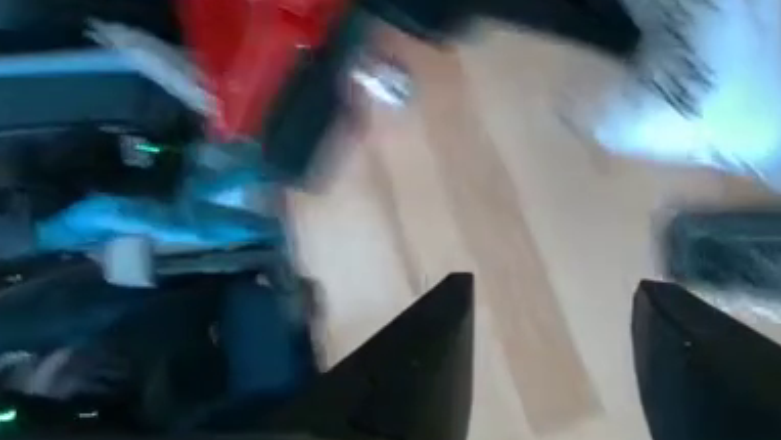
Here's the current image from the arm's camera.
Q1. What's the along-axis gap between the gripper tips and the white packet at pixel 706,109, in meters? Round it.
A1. 0.11

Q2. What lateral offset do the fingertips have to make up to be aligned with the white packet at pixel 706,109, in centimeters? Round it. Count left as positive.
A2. -6

